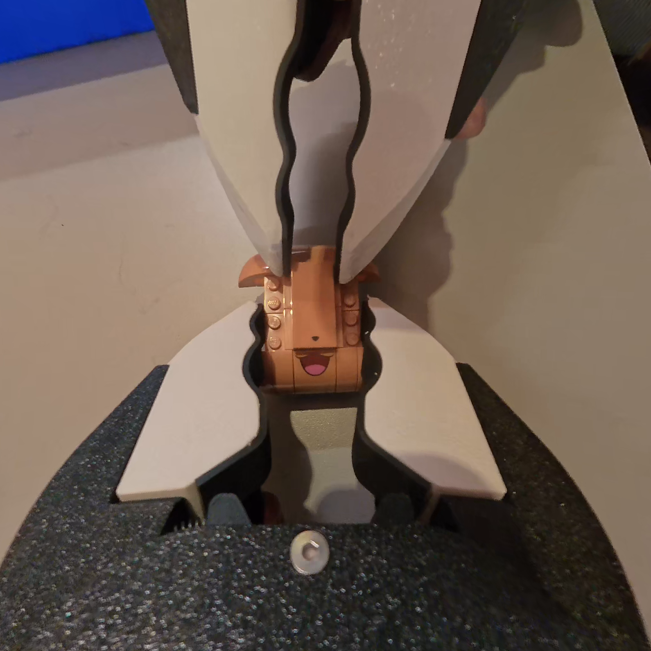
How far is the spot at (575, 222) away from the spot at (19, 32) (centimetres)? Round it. Approximately 34 centimeters.
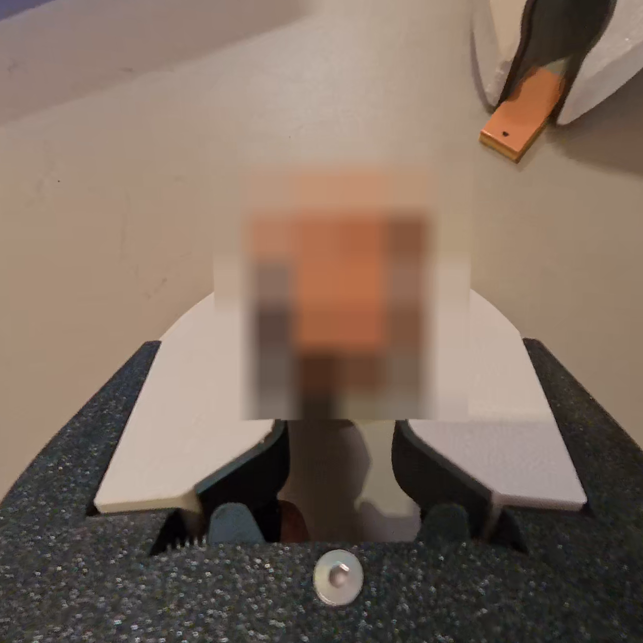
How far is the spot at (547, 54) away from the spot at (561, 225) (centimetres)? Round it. Approximately 7 centimeters.
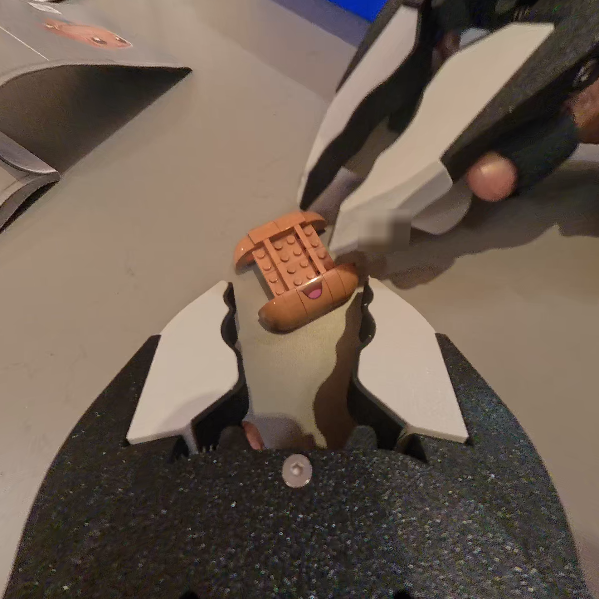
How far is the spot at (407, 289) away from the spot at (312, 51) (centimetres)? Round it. Approximately 22 centimeters.
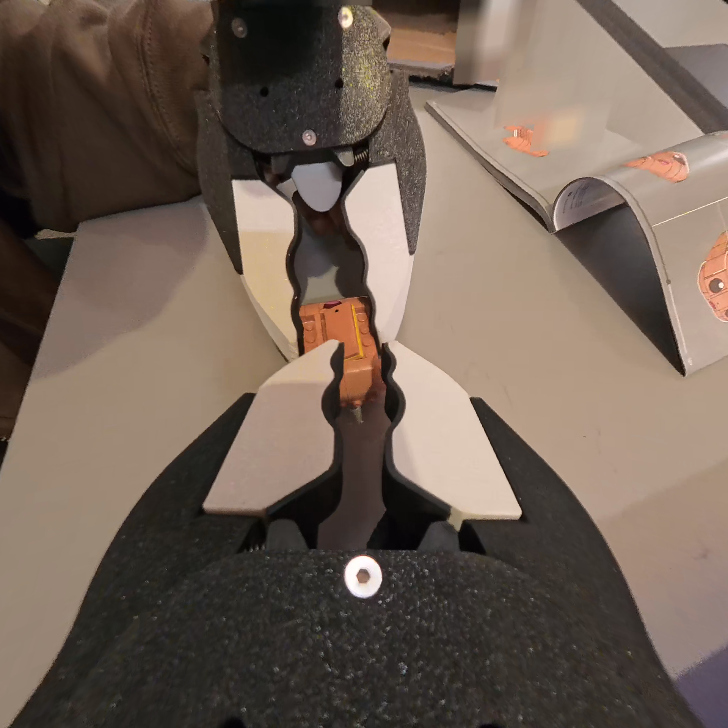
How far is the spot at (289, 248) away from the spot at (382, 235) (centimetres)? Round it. Approximately 4 centimeters.
